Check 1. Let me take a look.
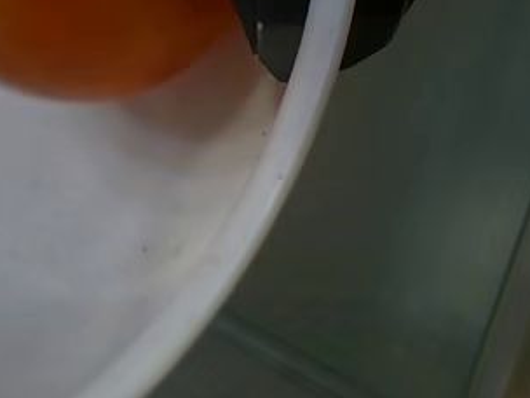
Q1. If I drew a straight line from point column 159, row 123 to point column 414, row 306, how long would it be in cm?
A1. I get 39.6 cm.

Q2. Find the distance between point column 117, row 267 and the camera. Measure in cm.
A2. Around 12.8 cm.

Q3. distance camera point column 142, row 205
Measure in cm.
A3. Depth: 12.9 cm.

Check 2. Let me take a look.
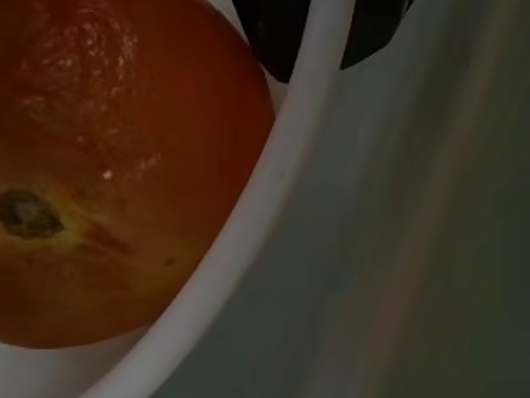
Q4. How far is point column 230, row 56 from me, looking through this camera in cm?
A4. About 9.5 cm.

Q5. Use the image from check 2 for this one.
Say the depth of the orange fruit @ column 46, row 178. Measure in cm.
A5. Approximately 8.9 cm.

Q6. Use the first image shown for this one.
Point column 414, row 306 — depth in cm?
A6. Somewhere near 49.5 cm.

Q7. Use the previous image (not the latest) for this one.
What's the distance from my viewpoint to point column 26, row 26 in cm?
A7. Depth: 9.7 cm.

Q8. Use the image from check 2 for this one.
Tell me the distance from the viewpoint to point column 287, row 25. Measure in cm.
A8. About 8.1 cm.

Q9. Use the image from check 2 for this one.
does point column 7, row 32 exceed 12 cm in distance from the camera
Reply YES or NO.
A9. NO.

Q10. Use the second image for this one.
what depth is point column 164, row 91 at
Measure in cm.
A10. Close to 8.9 cm.

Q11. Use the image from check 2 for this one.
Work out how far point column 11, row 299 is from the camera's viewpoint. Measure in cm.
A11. Close to 9.6 cm.

